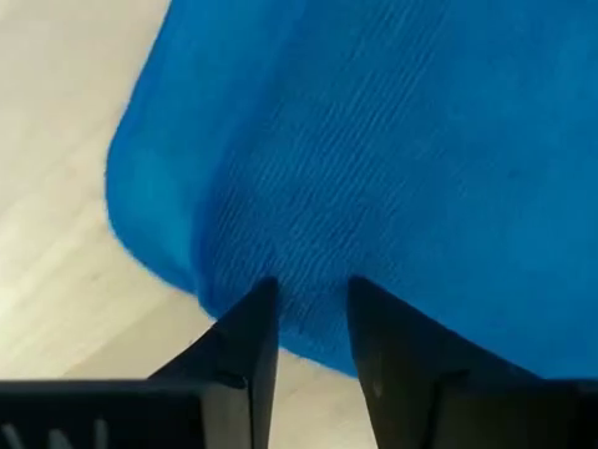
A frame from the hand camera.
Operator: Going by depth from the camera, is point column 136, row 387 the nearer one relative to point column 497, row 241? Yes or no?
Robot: yes
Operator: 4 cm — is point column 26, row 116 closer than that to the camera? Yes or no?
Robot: no
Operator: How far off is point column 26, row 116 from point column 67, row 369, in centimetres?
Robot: The distance separating point column 67, row 369 and point column 26, row 116 is roughly 7 cm.
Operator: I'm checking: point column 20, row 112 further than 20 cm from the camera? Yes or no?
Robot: no
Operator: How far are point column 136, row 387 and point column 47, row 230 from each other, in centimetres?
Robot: The segment joining point column 136, row 387 and point column 47, row 230 has a length of 9 cm.
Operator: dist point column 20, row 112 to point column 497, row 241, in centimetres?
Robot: The real-world distance between point column 20, row 112 and point column 497, row 241 is approximately 13 cm.
